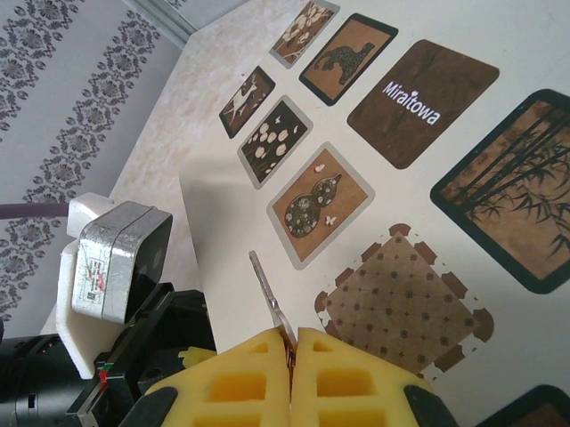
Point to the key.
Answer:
(265, 289)

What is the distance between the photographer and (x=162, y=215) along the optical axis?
0.171 meters

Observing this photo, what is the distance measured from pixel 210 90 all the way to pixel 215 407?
1.585ft

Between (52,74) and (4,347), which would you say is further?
(52,74)

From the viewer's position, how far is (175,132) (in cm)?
51.1

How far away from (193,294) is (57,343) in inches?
2.98

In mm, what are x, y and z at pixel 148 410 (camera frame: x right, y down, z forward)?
(-23, 32, 57)

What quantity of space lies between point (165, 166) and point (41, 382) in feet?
1.156

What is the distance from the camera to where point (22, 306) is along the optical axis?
60.9 centimetres

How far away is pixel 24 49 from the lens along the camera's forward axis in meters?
0.571

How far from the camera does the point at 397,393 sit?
0.061m

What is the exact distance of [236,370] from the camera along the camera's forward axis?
7.1 cm

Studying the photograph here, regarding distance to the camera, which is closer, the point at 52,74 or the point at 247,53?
the point at 247,53

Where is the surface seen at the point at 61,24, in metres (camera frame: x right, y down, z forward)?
(-0.387, -0.334, 0.600)

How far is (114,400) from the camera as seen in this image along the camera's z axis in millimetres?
151

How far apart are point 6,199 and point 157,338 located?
576 millimetres

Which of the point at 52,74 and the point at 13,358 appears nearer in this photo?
the point at 13,358

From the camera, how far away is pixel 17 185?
586 millimetres
